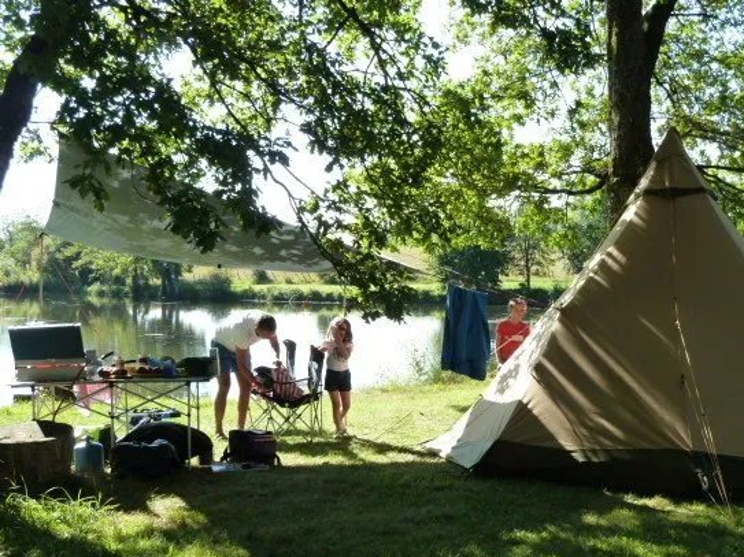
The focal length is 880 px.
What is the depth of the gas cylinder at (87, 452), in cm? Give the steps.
Opposite edges: (87, 435), (87, 474)
Physical span ≈ 25.6 cm
Span in the image = 474 - 435 = 39 px
Distance = focal length · physical span / span in the image = 880 · 25.6 / 39 = 577.6 cm
